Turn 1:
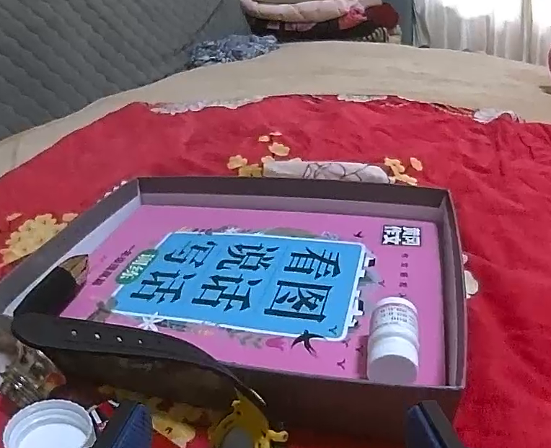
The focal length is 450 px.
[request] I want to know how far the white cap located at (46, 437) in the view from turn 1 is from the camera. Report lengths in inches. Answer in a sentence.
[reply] I'd estimate 7.6 in.
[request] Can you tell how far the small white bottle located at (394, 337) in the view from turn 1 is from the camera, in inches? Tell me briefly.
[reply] Close to 8.1 in.
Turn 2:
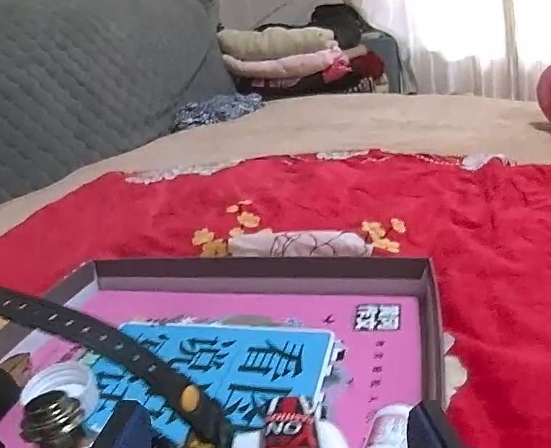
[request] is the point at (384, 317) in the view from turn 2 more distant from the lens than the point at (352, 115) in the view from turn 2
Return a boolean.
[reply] False
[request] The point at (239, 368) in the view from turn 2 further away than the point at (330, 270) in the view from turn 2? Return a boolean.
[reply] False
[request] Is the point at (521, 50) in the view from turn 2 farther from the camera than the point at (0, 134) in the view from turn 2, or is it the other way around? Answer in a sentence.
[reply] My answer is the point at (521, 50) in the view from turn 2.
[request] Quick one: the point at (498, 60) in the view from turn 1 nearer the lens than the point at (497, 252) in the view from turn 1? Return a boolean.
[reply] False
